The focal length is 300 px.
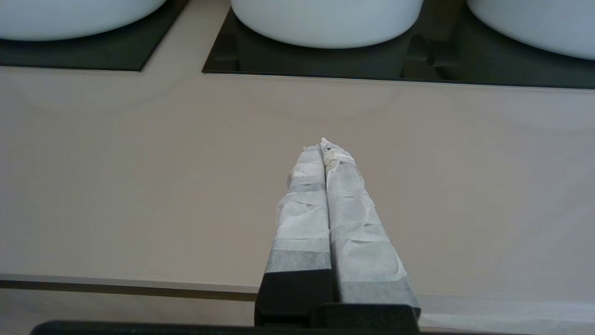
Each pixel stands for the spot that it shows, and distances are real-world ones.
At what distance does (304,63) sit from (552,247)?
0.324 meters

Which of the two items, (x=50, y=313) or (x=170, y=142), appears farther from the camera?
(x=170, y=142)

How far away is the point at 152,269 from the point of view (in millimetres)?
227

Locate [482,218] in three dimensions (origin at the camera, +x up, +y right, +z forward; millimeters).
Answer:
(-42, 156, 253)

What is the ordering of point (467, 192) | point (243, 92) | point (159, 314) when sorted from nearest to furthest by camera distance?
point (159, 314)
point (467, 192)
point (243, 92)

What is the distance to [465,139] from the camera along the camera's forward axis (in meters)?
0.310

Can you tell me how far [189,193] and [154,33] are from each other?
12.16 inches

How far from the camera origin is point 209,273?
0.735 feet

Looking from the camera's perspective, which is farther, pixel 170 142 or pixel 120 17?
pixel 120 17

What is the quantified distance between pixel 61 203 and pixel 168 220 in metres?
0.103

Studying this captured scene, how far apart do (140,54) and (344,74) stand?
280mm

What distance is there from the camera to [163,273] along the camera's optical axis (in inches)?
8.84

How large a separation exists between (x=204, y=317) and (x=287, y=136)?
0.181 meters

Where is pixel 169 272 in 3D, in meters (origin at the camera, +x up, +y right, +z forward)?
(-0.078, -0.098, 0.225)

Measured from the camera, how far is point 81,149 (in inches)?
11.97

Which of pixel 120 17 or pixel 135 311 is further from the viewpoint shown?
pixel 120 17

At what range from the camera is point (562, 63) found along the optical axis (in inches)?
15.50

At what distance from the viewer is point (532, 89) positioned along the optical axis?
14.25 inches

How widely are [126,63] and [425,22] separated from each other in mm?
443

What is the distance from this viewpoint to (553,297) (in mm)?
213

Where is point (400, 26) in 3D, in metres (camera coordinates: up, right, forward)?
(0.200, 0.143, 0.418)

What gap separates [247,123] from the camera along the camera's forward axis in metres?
0.325

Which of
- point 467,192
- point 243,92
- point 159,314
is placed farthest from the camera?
point 243,92
